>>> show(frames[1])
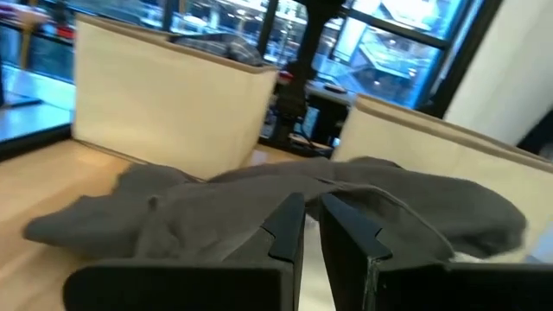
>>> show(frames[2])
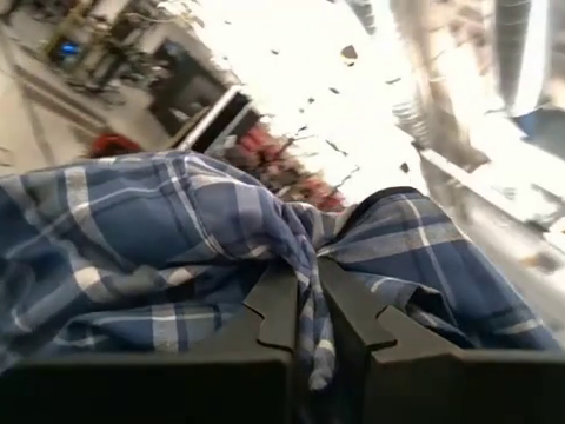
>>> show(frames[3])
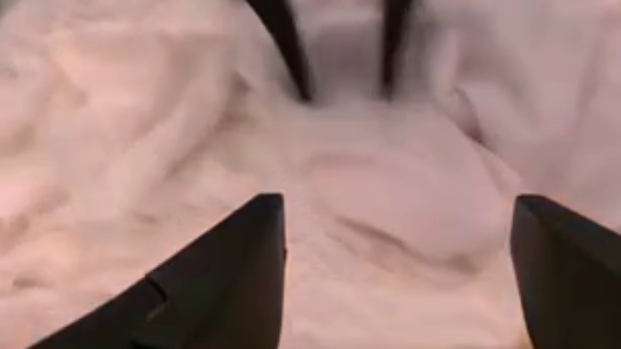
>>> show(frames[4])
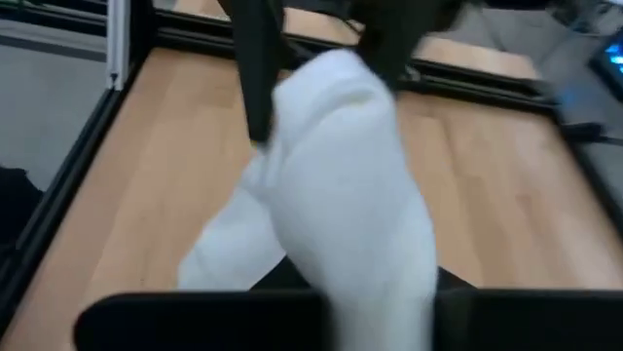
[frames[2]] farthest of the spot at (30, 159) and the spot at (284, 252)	the spot at (30, 159)
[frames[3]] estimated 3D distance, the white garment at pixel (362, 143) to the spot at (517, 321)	0.11 metres
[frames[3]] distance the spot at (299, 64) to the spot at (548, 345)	0.28 metres
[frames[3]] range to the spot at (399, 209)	0.32 metres
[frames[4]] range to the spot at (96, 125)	0.38 metres
